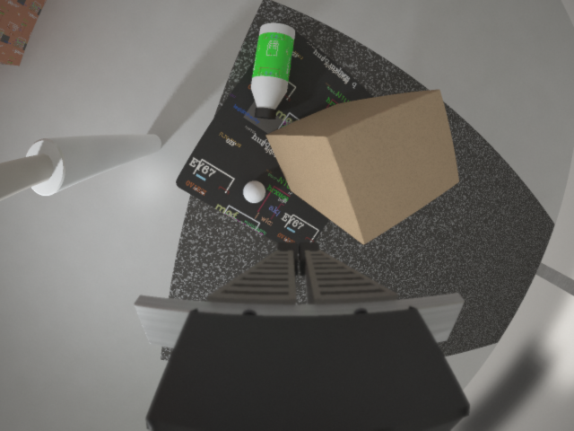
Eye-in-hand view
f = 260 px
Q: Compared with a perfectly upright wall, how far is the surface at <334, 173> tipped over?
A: 0 degrees
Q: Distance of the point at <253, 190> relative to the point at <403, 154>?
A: 22.3 cm
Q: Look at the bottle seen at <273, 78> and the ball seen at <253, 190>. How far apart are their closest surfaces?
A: 9.2 cm
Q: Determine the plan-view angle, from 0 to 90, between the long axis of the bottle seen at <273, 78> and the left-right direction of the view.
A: 82 degrees
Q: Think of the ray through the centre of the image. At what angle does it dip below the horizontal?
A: 67 degrees
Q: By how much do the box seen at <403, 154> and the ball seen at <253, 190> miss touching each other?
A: 3.7 cm
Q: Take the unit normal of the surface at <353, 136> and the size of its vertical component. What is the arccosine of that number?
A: 0 degrees
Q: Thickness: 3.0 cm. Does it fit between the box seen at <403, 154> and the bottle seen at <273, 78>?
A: no
